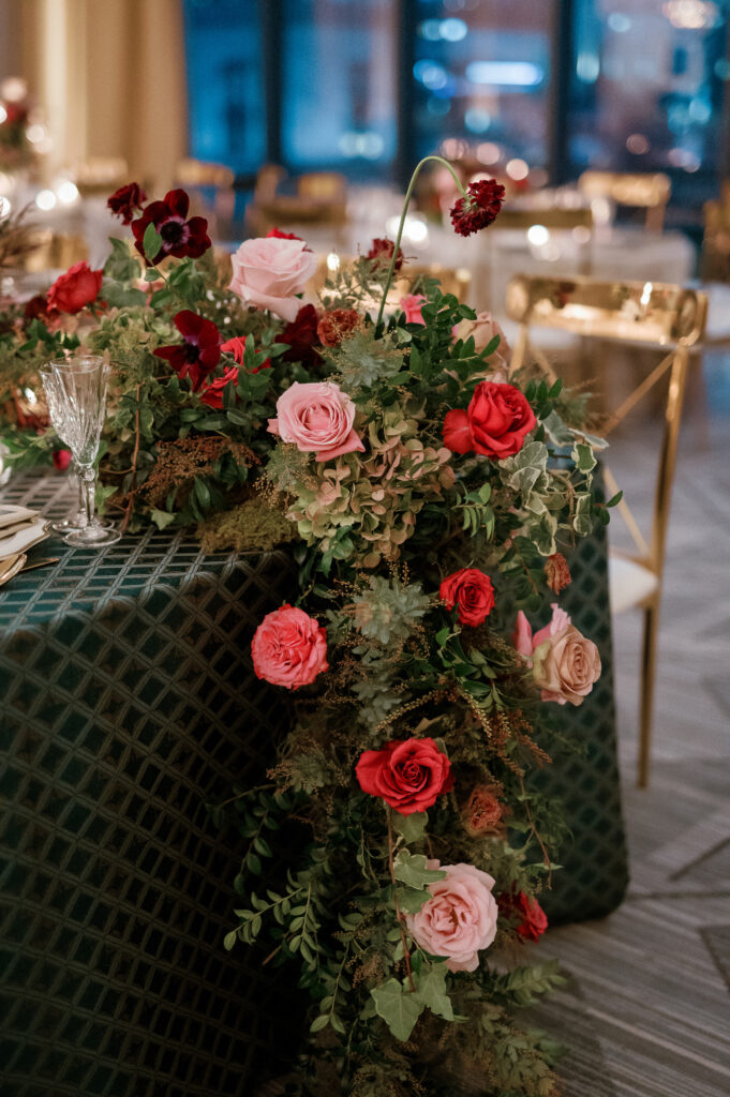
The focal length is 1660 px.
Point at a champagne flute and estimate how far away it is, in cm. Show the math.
Location: (83, 433)
Endpoints: (76, 357), (93, 547)
Size in pixels = √((93 - 76)² + (547 - 357)²) = 191 px
Real size ≈ 19.8 cm
Depth = focal length × real size / size in pixels = 1660 × 19.8 / 191 = 172.1 cm
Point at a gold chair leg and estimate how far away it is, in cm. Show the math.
Location: (647, 693)
Endpoints: (641, 787), (656, 601)
Size in pixels = √((656 - 641)² + (787 - 601)²) = 187 px
Real size ≈ 28.9 cm
Depth = focal length × real size / size in pixels = 1660 × 28.9 / 187 = 256.5 cm
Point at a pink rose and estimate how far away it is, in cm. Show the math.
Location: (457, 916)
Endpoints: (449, 970), (466, 865)
Size in pixels = √((466 - 449)² + (970 - 865)²) = 106 px
Real size ≈ 10.7 cm
Depth = focal length × real size / size in pixels = 1660 × 10.7 / 106 = 167.6 cm
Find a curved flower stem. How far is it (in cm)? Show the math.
Location: (402, 222)
Endpoints: (375, 327), (440, 155)
Size in pixels = √((440 - 375)² + (327 - 155)²) = 184 px
Real size ≈ 19.0 cm
Depth = focal length × real size / size in pixels = 1660 × 19.0 / 184 = 171.4 cm
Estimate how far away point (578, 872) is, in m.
2.197
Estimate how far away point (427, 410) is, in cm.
171.1
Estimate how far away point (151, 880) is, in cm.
169.7
